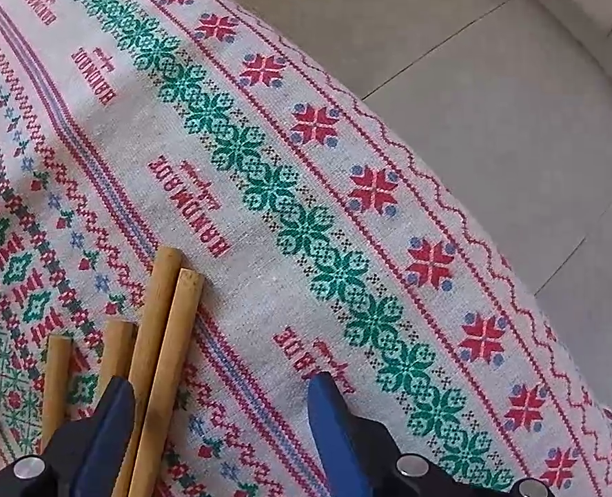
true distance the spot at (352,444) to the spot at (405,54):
502 millimetres
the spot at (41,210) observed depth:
134 millimetres
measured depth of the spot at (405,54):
483 millimetres
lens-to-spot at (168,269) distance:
126 millimetres
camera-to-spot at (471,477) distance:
113 millimetres
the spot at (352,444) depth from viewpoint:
86 millimetres
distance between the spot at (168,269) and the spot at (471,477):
117 millimetres
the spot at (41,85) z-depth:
143 millimetres
